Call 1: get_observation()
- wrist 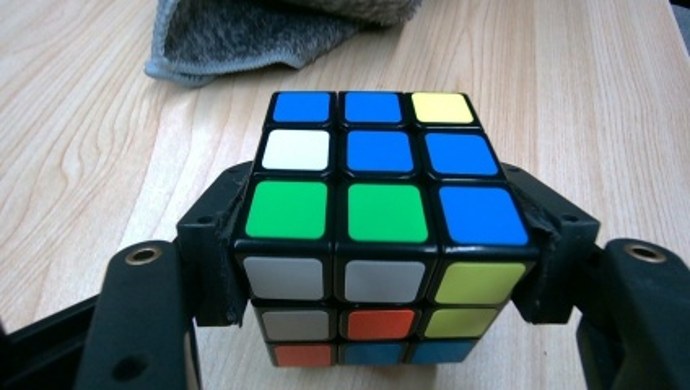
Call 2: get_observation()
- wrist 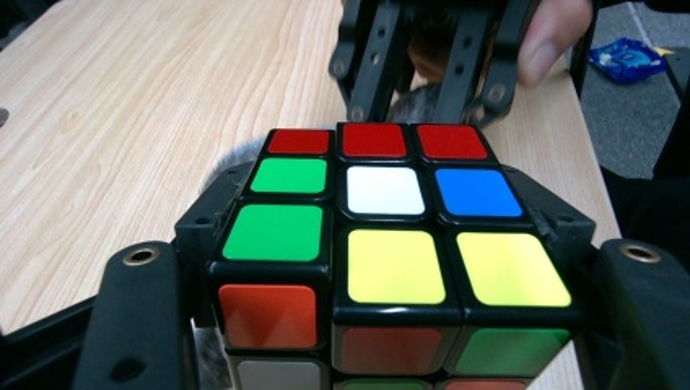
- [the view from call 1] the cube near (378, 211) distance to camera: 7.3 cm
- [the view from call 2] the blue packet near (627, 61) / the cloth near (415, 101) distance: 140.3 cm
